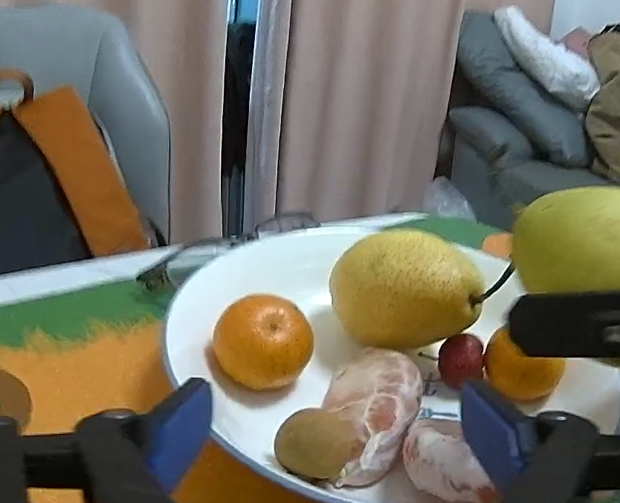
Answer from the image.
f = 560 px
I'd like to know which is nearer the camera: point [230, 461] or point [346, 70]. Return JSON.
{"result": "point [230, 461]"}
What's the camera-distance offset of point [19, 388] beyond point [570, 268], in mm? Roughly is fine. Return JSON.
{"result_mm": 82}
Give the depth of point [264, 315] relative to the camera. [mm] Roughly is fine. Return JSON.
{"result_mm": 232}
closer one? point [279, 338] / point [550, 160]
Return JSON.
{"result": "point [279, 338]"}
